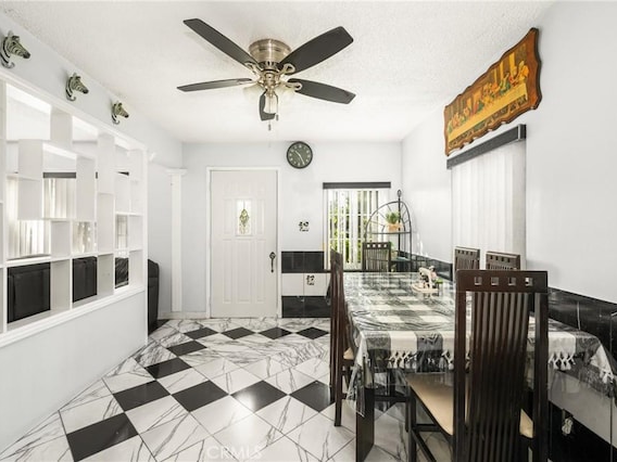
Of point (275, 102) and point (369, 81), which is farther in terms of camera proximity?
point (369, 81)

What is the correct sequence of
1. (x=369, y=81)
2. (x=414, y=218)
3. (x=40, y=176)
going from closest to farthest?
(x=40, y=176), (x=369, y=81), (x=414, y=218)

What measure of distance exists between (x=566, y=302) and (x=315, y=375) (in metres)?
1.86

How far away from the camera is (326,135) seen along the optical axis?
400cm

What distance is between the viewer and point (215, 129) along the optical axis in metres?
3.73

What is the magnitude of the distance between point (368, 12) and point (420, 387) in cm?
206

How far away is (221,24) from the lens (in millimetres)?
1816

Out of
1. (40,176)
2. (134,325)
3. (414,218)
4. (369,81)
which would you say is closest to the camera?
(40,176)

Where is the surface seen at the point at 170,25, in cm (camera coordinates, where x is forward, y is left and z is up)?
(181, 85, 126)

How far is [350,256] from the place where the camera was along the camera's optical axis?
437 centimetres

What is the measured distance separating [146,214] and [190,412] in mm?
2091

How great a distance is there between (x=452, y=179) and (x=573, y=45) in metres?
1.42

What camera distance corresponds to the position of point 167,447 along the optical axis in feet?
5.75

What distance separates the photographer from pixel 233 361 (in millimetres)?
2879

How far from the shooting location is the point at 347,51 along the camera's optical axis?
2089 millimetres

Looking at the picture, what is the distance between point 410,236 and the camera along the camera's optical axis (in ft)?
13.1

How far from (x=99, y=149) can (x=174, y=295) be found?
7.55ft

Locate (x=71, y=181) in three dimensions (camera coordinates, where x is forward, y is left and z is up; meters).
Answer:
(4.09, 3.29, 0.69)

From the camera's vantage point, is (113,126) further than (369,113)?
No

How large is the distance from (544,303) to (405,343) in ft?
1.80

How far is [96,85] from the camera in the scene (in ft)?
8.16

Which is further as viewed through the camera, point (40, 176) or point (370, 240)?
point (370, 240)

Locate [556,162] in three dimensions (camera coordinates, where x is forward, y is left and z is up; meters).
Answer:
(1.69, -1.36, 0.38)
